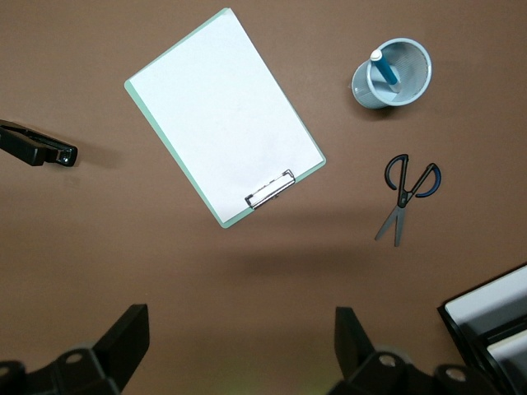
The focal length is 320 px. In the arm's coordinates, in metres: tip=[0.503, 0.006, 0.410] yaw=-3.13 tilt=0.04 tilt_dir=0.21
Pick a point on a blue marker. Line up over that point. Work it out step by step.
Blue marker: pixel (377, 59)
Spot straight below the gripper: (266, 203)
Offset right in the image ~ 0.152 m
Offset up in the image ~ 0.208 m
Image right, in the arm's axes = (cos(yaw), sin(yaw)) = (cos(-3.13), sin(-3.13)) = (-1.000, -0.012)
Image up, in the arm's axes = (-sin(yaw), cos(yaw)) = (0.012, -1.000)
Move = offset right * image right + offset up * image up = 0.152 * (-1.000, -0.012) + 0.208 * (0.012, -1.000) = (-0.150, -0.210) m
Goal = tip + move = (0.503, 0.006) + (-0.150, -0.210) = (0.353, -0.204) m
Distance to move = sqrt((-0.150)**2 + (-0.210)**2) = 0.258 m
Lined up to begin with (within 0.02 m)? 0.258 >= 0.02, so no
